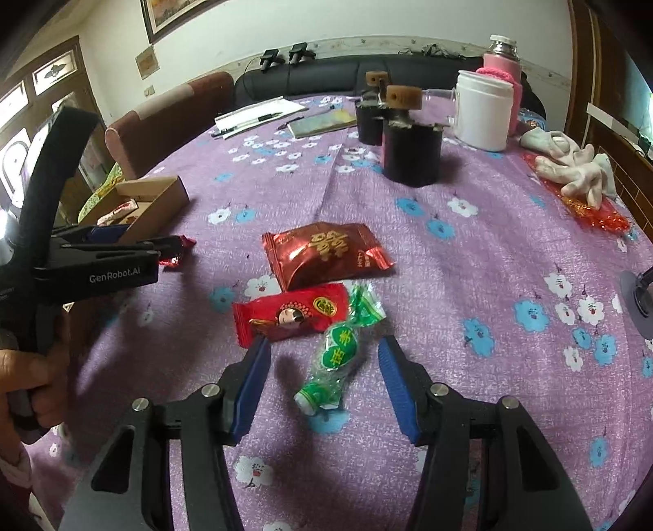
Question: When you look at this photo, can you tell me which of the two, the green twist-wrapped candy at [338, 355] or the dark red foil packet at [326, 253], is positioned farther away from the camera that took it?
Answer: the dark red foil packet

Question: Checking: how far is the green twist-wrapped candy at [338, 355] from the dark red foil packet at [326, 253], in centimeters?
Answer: around 6.4 cm

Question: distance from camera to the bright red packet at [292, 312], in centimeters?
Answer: around 13.1 cm

